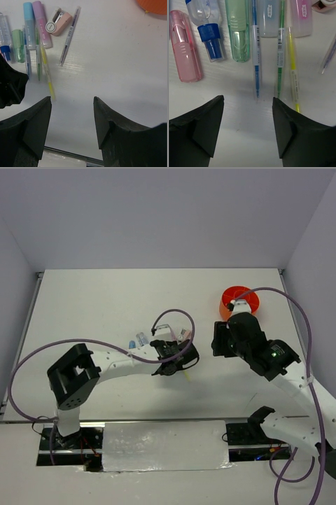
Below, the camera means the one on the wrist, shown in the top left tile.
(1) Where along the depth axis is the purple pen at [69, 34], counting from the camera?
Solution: Estimated at 34 cm.
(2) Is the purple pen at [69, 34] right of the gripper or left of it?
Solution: left
